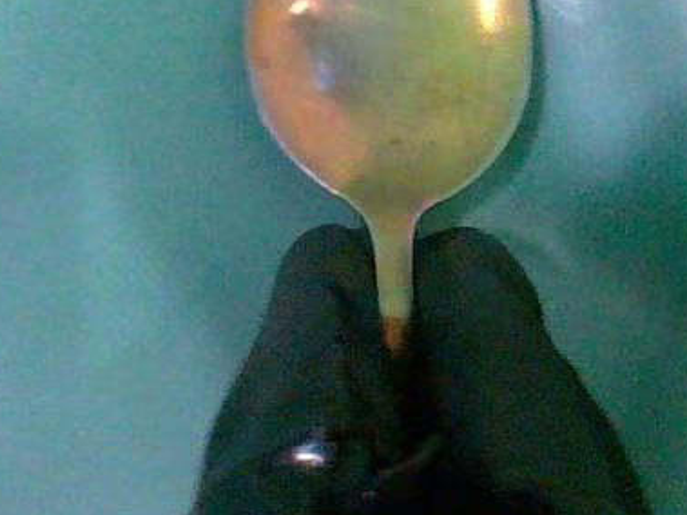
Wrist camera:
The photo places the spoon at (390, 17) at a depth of 88 mm.
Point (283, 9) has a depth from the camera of 91 mm.
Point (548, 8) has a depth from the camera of 98 mm.
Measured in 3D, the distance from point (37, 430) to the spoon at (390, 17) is 71 mm.
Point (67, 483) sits 93 mm from the camera.
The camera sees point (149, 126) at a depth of 93 mm.
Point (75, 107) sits 93 mm from the camera.
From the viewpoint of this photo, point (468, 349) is 83 mm away.
